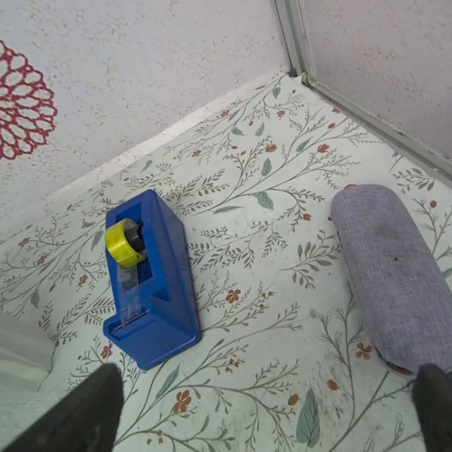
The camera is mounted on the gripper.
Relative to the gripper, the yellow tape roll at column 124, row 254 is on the left.
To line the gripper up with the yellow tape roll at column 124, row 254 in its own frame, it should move 0.137 meters to the left and 0.071 meters down.
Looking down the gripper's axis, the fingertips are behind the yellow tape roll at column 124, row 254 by 0.170 meters.
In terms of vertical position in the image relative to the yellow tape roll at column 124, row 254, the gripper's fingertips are further down.
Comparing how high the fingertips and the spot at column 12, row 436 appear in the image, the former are higher.
